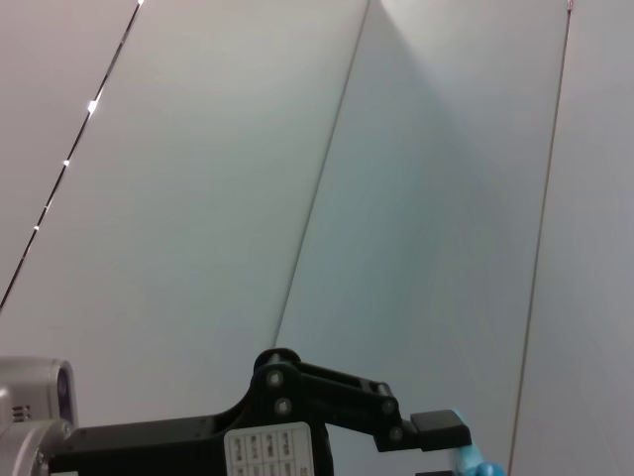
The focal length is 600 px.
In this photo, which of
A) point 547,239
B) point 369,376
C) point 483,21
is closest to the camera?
point 547,239

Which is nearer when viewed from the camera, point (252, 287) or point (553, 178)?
point (553, 178)

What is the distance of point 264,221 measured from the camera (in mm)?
932

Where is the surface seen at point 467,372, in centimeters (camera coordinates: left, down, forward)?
(-15.3, 14.2, 64.4)

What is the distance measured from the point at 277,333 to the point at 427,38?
1.681 ft

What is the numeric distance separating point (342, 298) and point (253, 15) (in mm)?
491

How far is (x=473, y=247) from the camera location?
71.0 cm

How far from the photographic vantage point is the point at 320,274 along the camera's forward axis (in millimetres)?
897

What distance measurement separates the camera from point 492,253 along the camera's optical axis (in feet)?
2.252

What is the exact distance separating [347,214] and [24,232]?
0.437 metres

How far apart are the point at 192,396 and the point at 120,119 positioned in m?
0.392

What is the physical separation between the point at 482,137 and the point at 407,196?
0.417ft

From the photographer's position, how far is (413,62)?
37.07 inches

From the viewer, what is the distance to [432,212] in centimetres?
78.2

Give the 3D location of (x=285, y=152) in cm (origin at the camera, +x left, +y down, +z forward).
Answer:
(6.1, -14.2, 97.5)

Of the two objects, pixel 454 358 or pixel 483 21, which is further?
pixel 483 21

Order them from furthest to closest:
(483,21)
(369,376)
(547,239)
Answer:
(483,21), (369,376), (547,239)

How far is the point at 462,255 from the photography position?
718 millimetres

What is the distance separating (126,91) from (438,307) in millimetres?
518

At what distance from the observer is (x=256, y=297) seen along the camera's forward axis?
0.901 metres

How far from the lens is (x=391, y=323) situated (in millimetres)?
752

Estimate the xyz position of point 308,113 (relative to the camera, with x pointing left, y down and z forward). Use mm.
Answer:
(25, -212, 1012)

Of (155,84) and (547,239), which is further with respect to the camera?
(155,84)
